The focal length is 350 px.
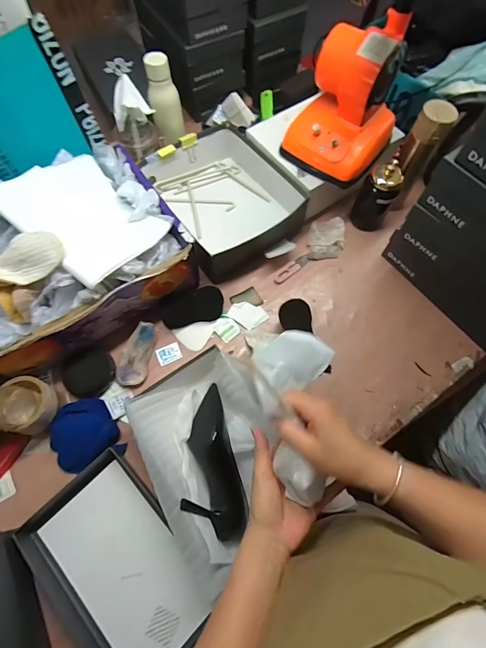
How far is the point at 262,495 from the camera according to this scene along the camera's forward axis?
396 millimetres

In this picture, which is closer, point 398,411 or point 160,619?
point 160,619

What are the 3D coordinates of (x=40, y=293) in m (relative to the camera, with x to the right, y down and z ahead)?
(-0.324, -0.049, 0.556)

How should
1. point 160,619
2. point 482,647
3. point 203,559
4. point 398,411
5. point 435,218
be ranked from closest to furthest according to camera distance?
point 482,647
point 203,559
point 160,619
point 435,218
point 398,411

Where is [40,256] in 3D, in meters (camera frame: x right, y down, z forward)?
(-0.307, -0.103, 0.526)

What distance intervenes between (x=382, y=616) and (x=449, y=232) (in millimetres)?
555

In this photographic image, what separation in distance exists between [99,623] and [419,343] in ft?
2.40

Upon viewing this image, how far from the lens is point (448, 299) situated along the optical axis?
69.0cm

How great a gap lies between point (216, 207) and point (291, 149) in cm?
21.5

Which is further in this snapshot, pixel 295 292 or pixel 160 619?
pixel 295 292

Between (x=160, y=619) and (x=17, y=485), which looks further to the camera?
(x=17, y=485)

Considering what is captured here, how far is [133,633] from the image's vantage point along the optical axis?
521 mm

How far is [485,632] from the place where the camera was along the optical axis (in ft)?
0.67

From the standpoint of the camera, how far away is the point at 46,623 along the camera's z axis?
51.9 cm

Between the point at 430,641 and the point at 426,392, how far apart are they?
515 mm

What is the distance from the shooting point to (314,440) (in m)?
0.37

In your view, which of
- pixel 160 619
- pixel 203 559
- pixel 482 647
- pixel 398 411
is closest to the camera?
pixel 482 647

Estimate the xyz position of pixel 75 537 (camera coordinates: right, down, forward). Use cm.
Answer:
(-27.4, 34.9, 57.4)

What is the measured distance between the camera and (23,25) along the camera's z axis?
0.49 metres

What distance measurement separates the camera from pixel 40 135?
0.59 m

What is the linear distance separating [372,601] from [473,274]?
54.1 centimetres

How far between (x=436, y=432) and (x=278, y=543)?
0.63m

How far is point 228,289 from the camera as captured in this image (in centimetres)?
74.8
